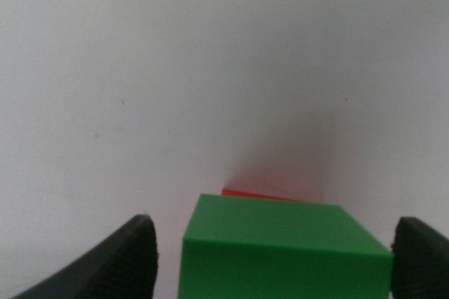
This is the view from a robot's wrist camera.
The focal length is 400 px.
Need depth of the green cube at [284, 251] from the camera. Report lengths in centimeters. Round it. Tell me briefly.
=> I'd estimate 9 centimeters.
